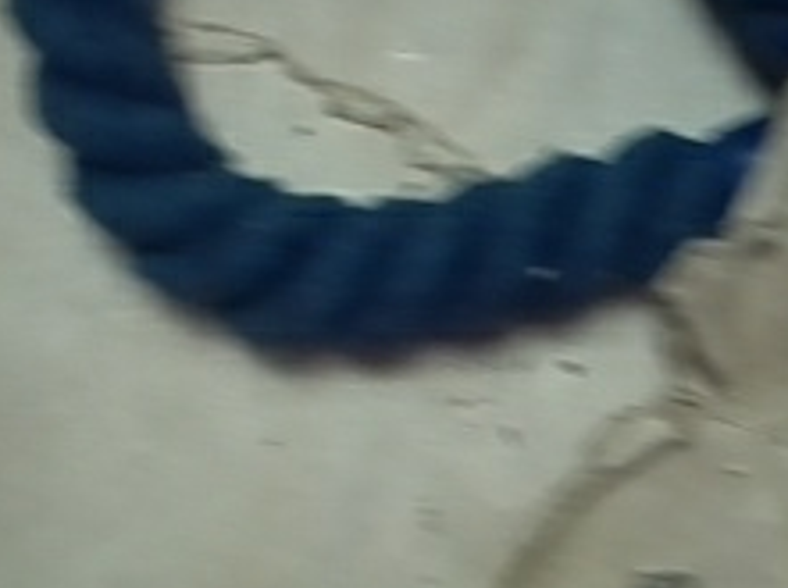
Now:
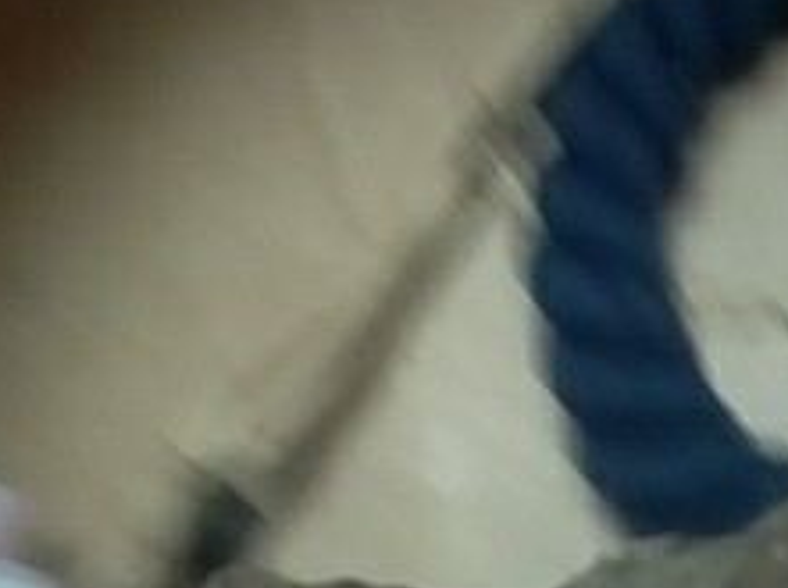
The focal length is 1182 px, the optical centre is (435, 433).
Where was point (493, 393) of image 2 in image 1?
out of view
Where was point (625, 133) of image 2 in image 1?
out of view
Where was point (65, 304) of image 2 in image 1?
out of view
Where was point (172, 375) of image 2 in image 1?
out of view
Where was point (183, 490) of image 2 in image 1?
out of view
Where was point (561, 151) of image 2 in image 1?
out of view
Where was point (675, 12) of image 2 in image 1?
out of view
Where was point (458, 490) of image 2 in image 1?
out of view
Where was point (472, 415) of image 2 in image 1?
out of view
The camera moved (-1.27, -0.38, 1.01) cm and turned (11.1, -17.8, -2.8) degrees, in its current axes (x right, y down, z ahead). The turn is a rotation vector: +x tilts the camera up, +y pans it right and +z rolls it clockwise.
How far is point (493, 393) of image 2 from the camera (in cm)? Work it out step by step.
In image 1: out of view, so can't triangulate
Depth by eye ≈ 14.4 cm
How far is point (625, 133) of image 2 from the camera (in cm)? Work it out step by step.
In image 1: out of view, so can't triangulate
Depth by eye ≈ 13.3 cm
